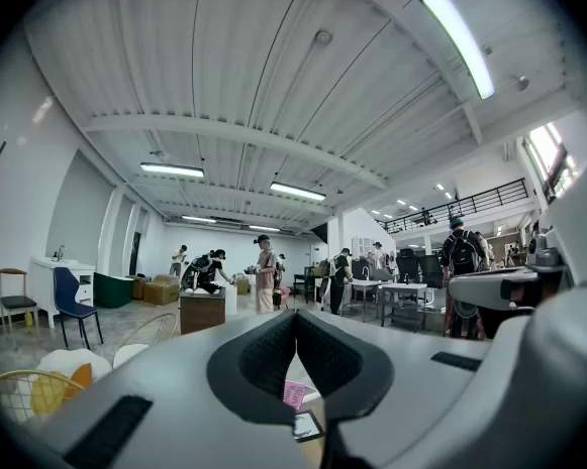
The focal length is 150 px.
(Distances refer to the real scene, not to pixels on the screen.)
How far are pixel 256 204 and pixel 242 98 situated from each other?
305.4 centimetres

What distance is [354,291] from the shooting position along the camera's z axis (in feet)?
11.831

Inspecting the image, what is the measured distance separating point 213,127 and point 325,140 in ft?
4.981

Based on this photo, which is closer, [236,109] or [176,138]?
[236,109]

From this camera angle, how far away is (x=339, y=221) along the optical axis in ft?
13.282

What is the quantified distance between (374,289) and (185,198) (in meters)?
5.423

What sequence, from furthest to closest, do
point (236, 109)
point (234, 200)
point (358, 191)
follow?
point (234, 200), point (358, 191), point (236, 109)

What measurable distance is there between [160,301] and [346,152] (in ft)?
15.946

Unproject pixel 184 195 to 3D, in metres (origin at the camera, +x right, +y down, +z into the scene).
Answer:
(-2.909, -1.053, 3.480)

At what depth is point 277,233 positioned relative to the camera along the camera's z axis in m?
5.754

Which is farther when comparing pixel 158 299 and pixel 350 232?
pixel 350 232

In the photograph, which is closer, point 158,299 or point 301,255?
point 158,299

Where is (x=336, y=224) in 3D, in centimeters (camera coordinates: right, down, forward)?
(138.3, -32.1, 473.7)

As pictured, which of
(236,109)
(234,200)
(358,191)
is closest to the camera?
(236,109)

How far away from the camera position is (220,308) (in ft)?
4.598

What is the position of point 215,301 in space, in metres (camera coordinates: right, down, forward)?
(-0.798, 0.689, 1.394)

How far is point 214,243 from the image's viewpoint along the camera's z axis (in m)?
5.046

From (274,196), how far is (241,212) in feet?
5.563

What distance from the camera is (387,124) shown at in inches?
59.93

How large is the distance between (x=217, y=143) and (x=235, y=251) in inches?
152.63

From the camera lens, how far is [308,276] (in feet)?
14.841

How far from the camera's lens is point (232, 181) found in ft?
10.113

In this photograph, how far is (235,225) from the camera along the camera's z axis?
5.144 meters
